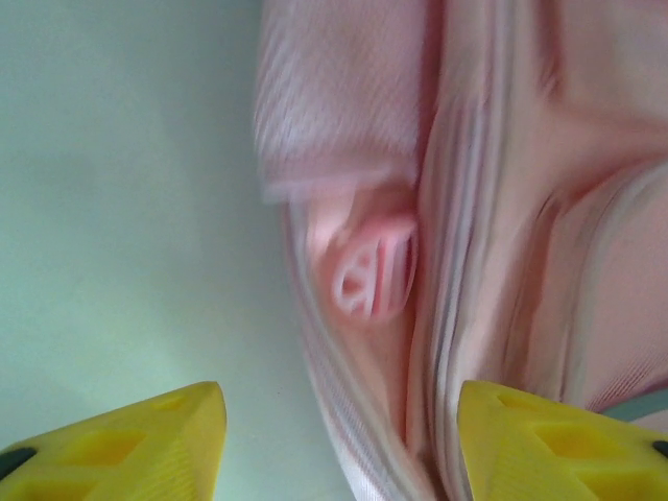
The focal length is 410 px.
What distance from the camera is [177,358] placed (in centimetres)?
13.3

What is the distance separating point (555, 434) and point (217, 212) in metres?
0.112

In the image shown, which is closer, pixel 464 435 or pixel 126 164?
pixel 464 435

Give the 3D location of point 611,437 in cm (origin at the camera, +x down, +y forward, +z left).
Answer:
(3.0, 6.5, -4.5)

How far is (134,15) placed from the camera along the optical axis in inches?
4.60

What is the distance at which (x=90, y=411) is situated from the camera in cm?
12.0

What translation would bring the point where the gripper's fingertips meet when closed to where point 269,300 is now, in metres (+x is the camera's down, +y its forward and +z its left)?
(-0.016, 0.059, 0.026)

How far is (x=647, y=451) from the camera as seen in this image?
61 millimetres

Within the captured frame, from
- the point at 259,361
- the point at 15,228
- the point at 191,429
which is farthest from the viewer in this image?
the point at 259,361

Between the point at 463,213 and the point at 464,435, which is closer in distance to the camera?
the point at 464,435

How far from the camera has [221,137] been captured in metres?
0.136

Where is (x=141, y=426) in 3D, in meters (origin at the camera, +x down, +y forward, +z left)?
(0.031, 0.072, 0.034)

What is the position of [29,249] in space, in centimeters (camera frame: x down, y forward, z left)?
(0.0, 10.8, 8.1)

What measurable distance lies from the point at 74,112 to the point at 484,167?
11.9 cm

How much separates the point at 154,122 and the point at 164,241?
0.119 feet

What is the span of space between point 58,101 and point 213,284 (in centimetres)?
6.8

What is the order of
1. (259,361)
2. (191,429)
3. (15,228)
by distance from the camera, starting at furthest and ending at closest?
(259,361), (15,228), (191,429)

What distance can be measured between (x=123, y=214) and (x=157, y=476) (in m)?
0.082

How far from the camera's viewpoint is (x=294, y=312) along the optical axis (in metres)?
0.159

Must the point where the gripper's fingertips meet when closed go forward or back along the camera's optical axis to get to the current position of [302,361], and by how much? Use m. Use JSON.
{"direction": "forward", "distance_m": 0.071}

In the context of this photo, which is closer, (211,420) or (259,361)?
(211,420)

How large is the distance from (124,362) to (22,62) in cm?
8.6

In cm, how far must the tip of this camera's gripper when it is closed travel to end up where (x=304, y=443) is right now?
8.7

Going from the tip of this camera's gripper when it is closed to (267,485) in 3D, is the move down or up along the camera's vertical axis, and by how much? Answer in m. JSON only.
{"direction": "down", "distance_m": 0.057}

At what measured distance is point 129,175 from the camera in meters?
0.121

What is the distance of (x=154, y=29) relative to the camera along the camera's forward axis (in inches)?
4.74

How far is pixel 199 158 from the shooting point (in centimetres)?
13.3
